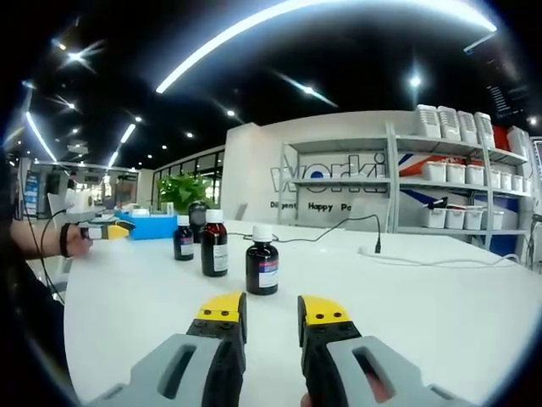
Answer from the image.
Question: Of the surface at (290,229) and the surface at (379,112), which is a longer way from the camera? Answer in JSON.
Answer: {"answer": "surface at (379,112)"}

Question: Depth estimate for the surface at (294,104), please. Measure in meters. Answer in JSON.
Answer: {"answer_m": 2.81}

Question: In this picture, how far from the camera is the surface at (330,200) (meters)? Answer in JSON.
Answer: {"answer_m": 2.73}

Question: Camera distance of the surface at (264,202) (meters)? Answer in JSON.
Answer: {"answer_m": 3.34}

Question: Looking at this photo, what's the depth of the surface at (186,307) (meters)? Answer in JSON.
Answer: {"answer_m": 0.17}

